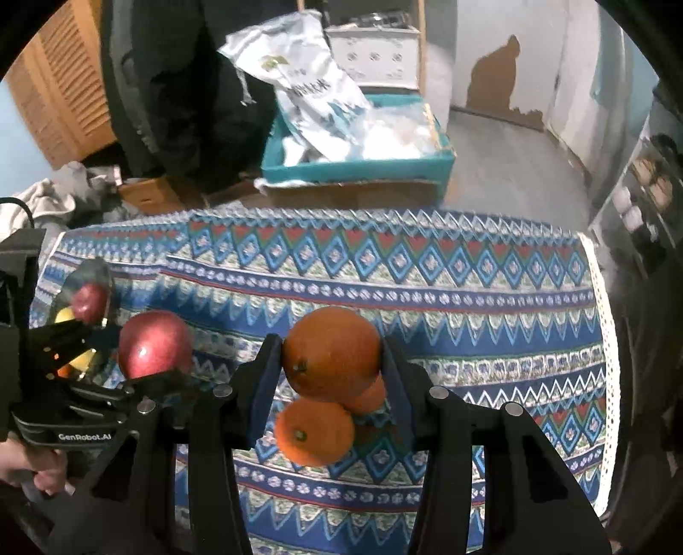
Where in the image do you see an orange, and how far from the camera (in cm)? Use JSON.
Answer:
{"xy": [331, 352], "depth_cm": 10.1}

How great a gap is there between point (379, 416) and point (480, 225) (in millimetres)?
245

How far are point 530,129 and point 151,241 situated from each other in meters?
1.899

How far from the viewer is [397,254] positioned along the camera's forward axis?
289 mm

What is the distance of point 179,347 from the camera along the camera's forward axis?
164 mm

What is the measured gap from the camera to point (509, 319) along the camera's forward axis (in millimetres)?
241

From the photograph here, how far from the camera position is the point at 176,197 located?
2.608 ft

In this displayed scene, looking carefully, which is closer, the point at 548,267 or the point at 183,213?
the point at 548,267

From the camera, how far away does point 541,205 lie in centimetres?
78.5

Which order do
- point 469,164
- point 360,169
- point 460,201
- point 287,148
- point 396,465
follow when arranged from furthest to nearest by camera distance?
point 469,164 > point 460,201 > point 287,148 > point 360,169 > point 396,465

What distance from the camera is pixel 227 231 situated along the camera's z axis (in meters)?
0.325

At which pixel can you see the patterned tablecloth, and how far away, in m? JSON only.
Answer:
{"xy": [470, 299], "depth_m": 0.261}

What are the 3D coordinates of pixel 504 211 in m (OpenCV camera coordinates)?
(0.635, -0.235, 0.791)

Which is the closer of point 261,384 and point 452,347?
point 261,384

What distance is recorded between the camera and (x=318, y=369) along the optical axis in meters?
0.100

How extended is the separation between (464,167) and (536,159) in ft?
1.665

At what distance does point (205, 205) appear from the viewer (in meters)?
0.933

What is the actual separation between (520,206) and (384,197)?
711 mm

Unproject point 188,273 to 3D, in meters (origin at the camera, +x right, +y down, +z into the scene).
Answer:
(-0.178, -0.003, 0.296)
